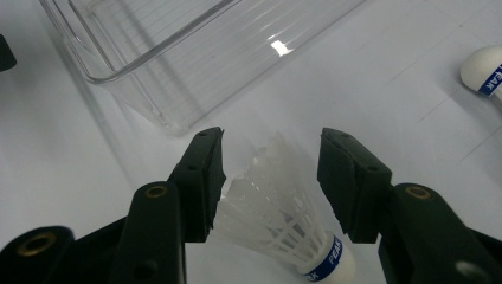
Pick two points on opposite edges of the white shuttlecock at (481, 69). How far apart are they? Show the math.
Real span: about 2.4 cm
Endpoints: (481, 49), (481, 92)
Span in pixels = 92 - 49 = 43 px
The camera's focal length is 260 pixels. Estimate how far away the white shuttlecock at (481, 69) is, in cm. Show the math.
Depth = focal length * real span / span in pixels = 260 * 2.4 / 43 = 14.5 cm
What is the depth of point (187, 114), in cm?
17.8
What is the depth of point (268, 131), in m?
0.168
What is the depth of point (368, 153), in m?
0.082
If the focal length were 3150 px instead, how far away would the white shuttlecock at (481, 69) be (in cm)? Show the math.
Depth = focal length * real span / span in pixels = 3150 * 2.4 / 43 = 175.8 cm
